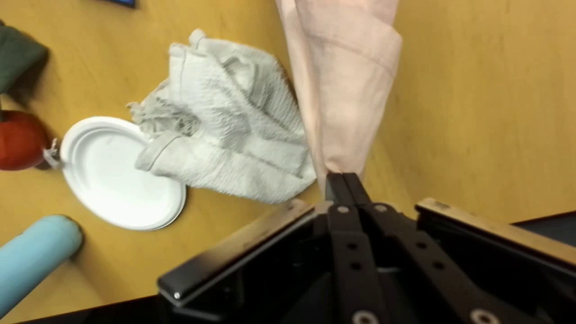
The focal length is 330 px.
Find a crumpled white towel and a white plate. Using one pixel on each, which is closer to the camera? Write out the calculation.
Crumpled white towel: at (229, 125), depth ≈ 33.8 cm
White plate: at (114, 180), depth ≈ 45.2 cm
Depths: 33.8 < 45.2
Answer: crumpled white towel
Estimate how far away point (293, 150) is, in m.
0.361
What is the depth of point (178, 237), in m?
0.481
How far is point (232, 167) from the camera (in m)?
0.355
